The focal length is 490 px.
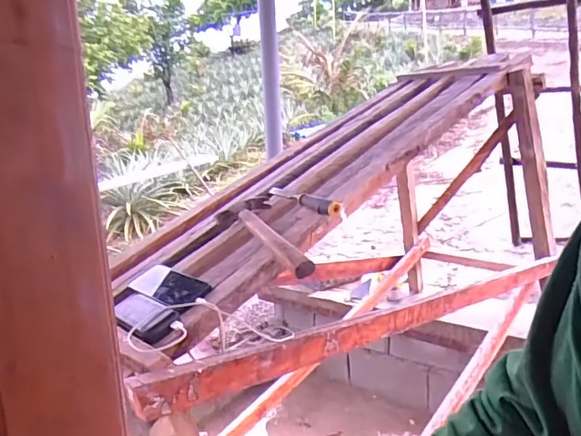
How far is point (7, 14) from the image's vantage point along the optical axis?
233 mm

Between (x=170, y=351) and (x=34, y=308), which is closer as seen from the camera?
(x=34, y=308)

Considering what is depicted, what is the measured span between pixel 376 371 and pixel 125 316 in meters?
1.869

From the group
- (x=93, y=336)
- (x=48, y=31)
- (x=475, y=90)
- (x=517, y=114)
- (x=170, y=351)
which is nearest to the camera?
(x=48, y=31)

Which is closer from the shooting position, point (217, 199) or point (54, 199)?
point (54, 199)

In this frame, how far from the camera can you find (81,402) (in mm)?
285

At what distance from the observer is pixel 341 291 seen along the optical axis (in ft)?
7.455

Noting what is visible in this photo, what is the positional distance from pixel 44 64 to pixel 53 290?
12.0 centimetres

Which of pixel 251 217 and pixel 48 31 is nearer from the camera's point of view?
pixel 48 31

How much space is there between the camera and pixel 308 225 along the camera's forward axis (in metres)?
0.949

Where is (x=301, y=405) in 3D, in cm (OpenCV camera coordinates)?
(4.9, 86.0, 220.8)

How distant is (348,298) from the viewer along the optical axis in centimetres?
224.9

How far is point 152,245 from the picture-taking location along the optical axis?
41.66 inches

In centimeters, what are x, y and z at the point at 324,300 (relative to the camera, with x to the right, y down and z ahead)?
(15.7, 39.1, 229.2)

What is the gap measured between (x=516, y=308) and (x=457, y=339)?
1.174ft

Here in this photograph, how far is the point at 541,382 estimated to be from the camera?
0.304 m

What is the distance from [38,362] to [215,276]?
25.21 inches

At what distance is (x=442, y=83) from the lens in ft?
5.071

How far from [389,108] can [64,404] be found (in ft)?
4.510

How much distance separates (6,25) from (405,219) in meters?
1.907

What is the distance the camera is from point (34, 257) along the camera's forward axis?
0.253m

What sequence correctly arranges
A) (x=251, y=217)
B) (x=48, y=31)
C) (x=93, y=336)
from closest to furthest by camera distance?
(x=48, y=31)
(x=93, y=336)
(x=251, y=217)

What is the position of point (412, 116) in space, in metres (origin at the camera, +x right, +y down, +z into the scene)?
(0.336, -0.279, 1.365)
